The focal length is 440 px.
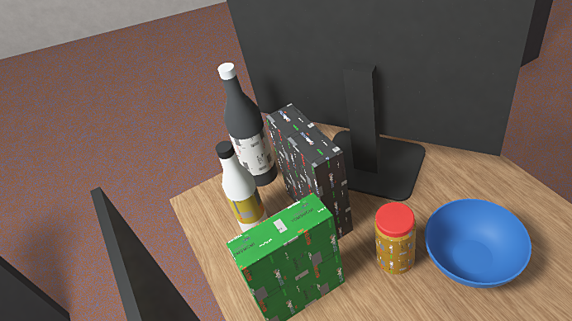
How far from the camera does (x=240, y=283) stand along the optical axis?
2.786 feet

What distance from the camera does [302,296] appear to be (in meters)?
0.760

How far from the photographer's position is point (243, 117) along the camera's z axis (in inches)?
34.28

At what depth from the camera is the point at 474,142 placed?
80.7cm

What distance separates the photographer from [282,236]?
65.2 centimetres

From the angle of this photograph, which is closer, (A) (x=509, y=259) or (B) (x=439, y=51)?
(B) (x=439, y=51)

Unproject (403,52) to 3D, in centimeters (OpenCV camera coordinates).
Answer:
(20.1, -18.5, 73.7)

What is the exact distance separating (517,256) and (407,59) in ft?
1.281

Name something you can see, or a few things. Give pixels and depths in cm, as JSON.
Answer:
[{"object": "jar", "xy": [395, 238], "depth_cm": 71.5}, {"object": "box", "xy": [289, 259], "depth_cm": 67.3}, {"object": "bottle", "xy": [247, 129], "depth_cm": 88.6}, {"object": "bowl", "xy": [477, 243], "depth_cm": 80.5}]

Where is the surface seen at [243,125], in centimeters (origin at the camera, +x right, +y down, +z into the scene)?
(-8.4, -6.9, 87.6)

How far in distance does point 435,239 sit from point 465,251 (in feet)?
0.195

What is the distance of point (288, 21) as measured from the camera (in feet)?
2.624

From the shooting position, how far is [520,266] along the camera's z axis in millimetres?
722

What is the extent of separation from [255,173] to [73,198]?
174.1 centimetres

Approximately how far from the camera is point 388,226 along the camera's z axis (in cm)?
71.4

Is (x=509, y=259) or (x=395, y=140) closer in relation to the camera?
(x=509, y=259)

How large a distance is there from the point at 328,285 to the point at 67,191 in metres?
2.048
